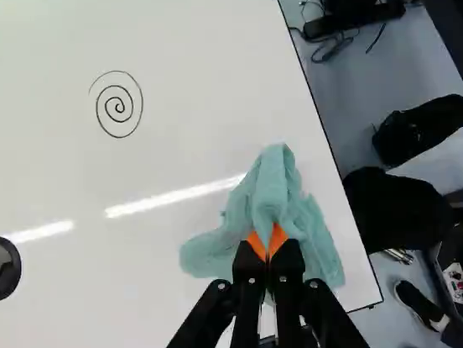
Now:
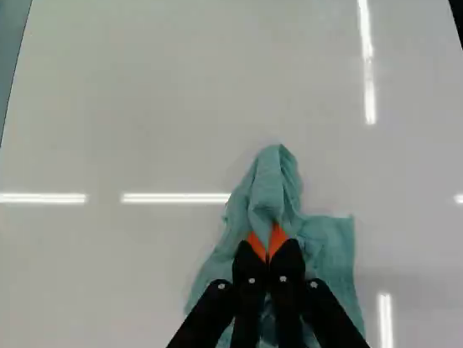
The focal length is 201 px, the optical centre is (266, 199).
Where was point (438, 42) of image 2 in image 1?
out of view
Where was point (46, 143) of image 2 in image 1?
out of view
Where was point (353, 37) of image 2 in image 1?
out of view
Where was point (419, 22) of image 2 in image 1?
out of view
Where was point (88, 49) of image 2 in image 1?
out of view
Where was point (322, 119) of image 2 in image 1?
[149, 14]
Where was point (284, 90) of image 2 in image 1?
[119, 2]
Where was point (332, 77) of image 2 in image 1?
out of view
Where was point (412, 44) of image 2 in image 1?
out of view
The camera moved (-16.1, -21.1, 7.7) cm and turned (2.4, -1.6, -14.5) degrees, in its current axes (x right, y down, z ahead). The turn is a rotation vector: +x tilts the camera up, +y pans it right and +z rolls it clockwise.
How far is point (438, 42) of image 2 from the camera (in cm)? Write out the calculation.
Same point in image 1: out of view, so can't triangulate
Estimated depth ≈ 25.1 cm
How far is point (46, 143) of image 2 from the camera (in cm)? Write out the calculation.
Same point in image 1: out of view, so can't triangulate
Estimated depth ≈ 22.9 cm
